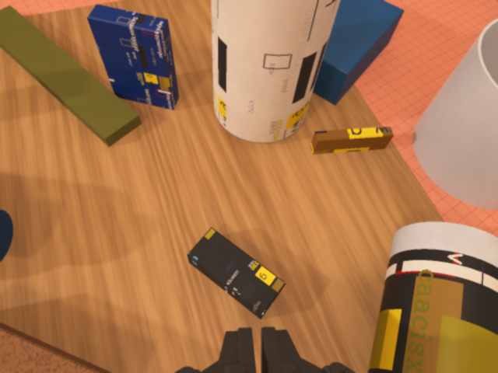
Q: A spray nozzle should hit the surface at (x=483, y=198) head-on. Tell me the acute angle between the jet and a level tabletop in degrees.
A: 0 deg.
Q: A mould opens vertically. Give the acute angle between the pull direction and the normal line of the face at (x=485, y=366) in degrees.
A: 11 deg.
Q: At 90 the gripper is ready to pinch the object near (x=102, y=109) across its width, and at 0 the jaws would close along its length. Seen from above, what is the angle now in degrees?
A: 44 deg.
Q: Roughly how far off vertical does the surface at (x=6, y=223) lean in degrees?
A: 0 deg.
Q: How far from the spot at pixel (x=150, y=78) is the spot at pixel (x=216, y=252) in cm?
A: 12.3 cm.
